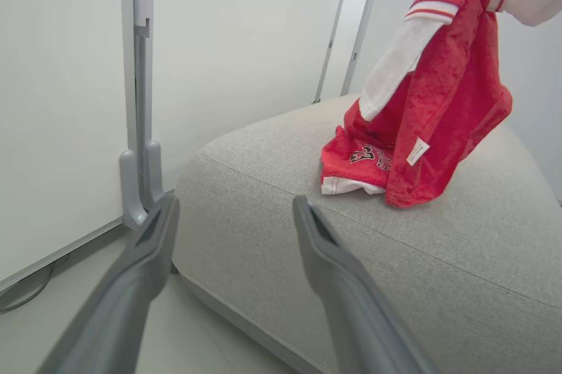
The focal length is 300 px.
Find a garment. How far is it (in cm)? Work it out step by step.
Position in the image: (426, 112)
Endpoints: (388, 45), (504, 117)
Apparent size = sqrt((504 - 388)^2 + (117 - 45)^2) = 137 px
Physical size: about 13.8 cm
Distance = focal length * physical size / apparent size = 300 * 13.8 / 137 = 30.2 cm
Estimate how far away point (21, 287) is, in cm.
59.6
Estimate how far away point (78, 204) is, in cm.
60.0
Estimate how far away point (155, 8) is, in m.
0.589
